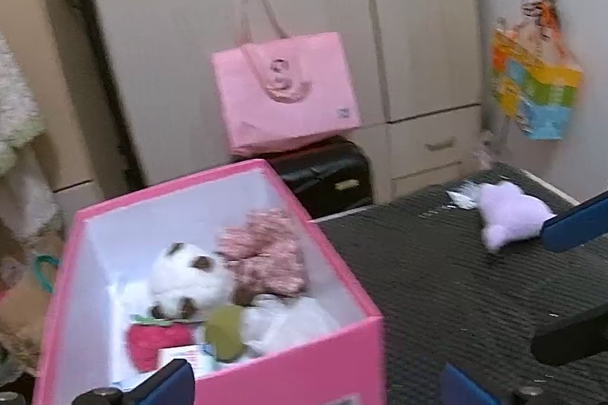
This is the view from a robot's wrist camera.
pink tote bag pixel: column 287, row 89
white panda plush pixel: column 186, row 277
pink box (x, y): column 309, row 370
